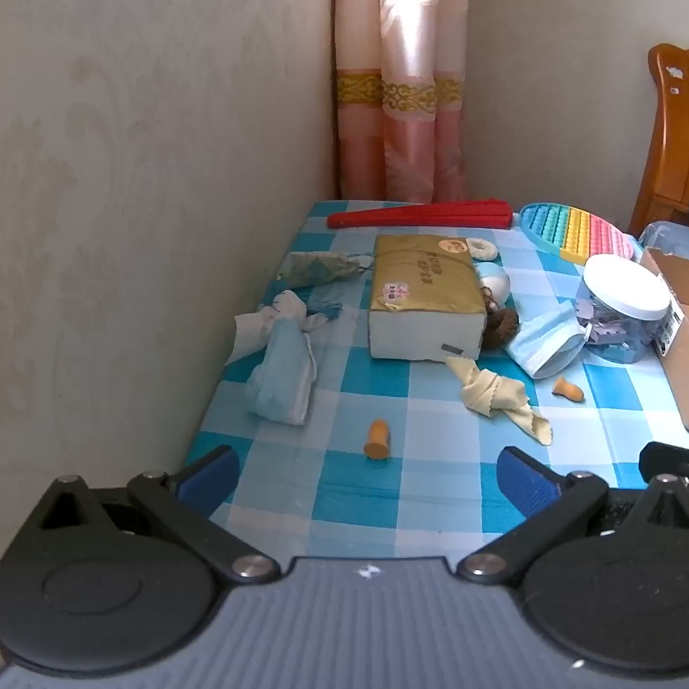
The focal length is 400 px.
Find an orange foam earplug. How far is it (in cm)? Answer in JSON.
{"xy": [377, 448], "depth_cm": 27.3}
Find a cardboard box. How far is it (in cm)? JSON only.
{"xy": [427, 305], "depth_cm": 31.1}
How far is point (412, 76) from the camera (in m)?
0.514
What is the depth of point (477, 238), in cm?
50.0
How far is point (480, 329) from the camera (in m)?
0.319
